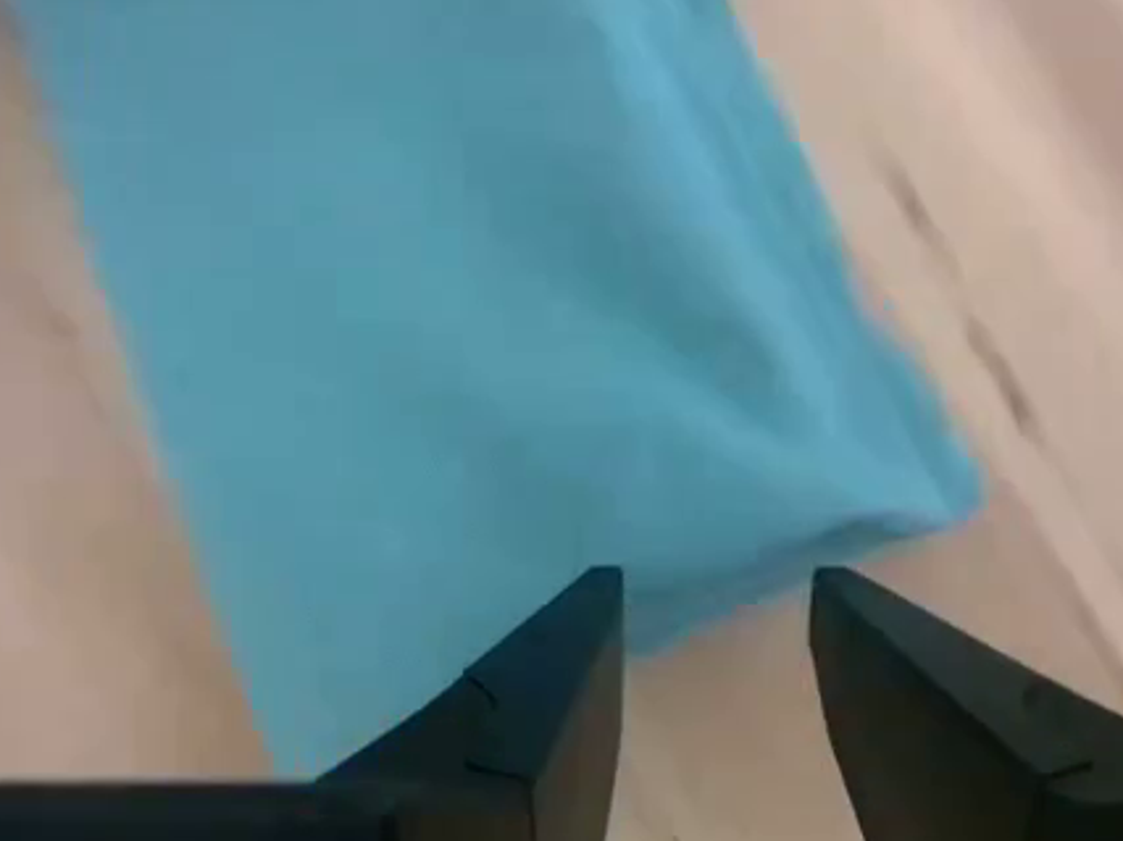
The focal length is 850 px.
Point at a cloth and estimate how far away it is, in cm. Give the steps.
Pixel: (516, 366)
Edges: (139, 384), (789, 141)
Span in pixels = √((789 - 139)² + (384 - 141)²) = 694 px
Actual span ≈ 12.8 cm
Distance from the camera = focal length × actual span / span in pixels = 850 × 12.8 / 694 = 15.7 cm
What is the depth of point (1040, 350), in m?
0.168
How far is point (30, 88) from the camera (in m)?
0.149
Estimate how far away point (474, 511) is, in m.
0.153
